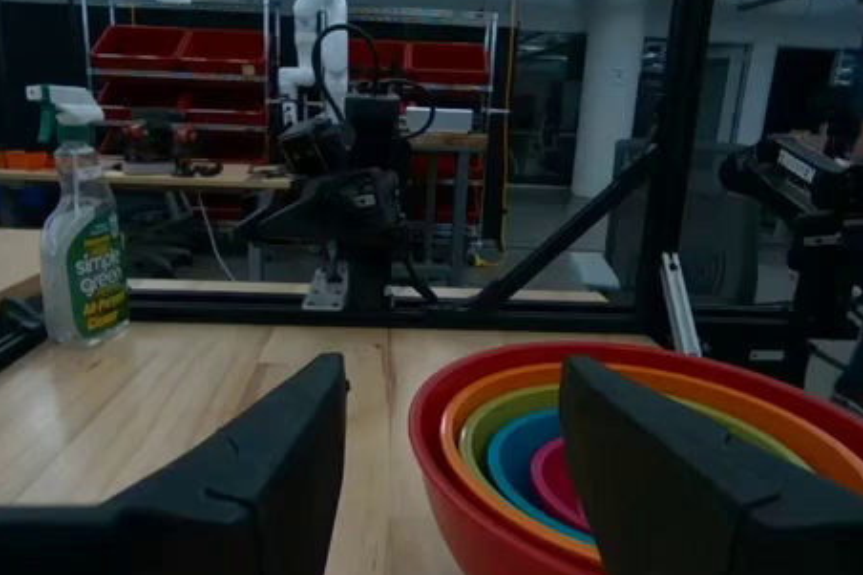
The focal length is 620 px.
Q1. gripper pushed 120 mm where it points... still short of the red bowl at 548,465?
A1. yes

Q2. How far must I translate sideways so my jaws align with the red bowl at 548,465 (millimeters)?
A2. 71 mm right

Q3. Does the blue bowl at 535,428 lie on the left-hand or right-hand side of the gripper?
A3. right

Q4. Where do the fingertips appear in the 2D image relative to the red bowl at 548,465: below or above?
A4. above

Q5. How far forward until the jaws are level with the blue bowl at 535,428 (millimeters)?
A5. 235 mm

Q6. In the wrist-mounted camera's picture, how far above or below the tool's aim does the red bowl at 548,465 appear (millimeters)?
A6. 175 mm down

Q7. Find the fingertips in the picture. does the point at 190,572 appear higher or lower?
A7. lower

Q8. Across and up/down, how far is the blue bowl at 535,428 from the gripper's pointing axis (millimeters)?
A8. 67 mm right, 165 mm down

